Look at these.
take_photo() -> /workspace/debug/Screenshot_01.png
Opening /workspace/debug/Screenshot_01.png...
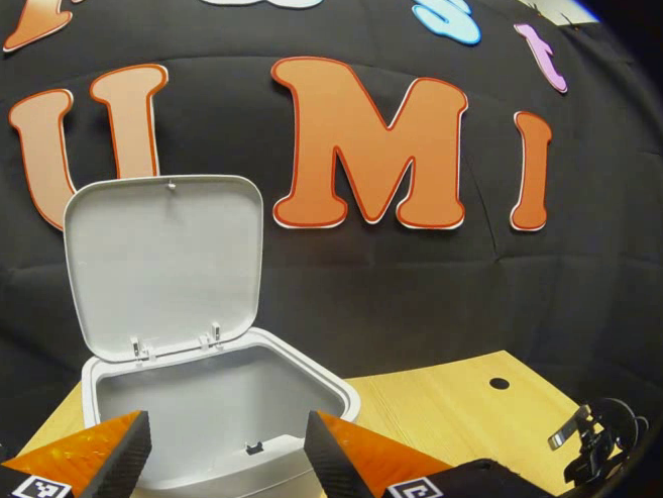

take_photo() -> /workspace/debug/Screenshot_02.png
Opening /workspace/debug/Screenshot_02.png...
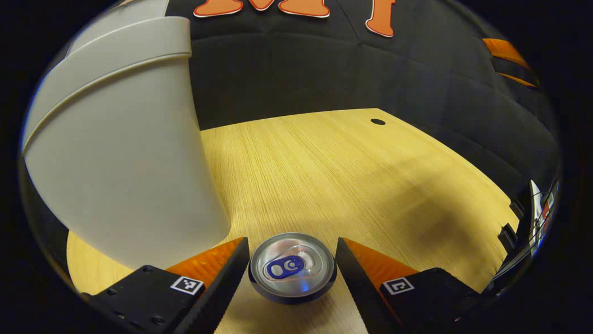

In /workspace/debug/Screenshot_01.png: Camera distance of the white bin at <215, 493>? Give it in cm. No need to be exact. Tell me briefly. Around 15 cm.
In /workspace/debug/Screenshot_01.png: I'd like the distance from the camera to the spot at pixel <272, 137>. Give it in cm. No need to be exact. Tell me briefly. Approximately 47 cm.
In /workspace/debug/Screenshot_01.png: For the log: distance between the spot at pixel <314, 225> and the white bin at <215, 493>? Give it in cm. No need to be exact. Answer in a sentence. I'd say 44 cm.
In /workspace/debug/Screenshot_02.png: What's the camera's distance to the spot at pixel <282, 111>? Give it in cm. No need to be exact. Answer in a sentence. That's 59 cm.
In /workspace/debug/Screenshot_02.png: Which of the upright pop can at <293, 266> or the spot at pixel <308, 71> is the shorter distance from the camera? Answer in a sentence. The upright pop can at <293, 266> is closest.
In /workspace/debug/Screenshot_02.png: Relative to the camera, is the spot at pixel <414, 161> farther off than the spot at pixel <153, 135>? Yep
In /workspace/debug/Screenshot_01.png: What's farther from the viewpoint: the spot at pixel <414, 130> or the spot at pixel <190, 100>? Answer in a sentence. The spot at pixel <414, 130> is the farther one.
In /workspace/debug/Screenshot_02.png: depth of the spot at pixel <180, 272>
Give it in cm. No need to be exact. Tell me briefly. Roughly 8 cm from the viewpoint.
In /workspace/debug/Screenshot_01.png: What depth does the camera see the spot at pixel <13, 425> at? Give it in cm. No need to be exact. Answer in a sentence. It's 40 cm away.
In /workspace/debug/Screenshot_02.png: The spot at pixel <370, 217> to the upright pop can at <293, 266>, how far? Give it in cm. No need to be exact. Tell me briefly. Around 19 cm, point to point.
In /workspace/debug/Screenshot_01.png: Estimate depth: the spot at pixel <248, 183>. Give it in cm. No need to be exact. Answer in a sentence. I'd estimate 32 cm.
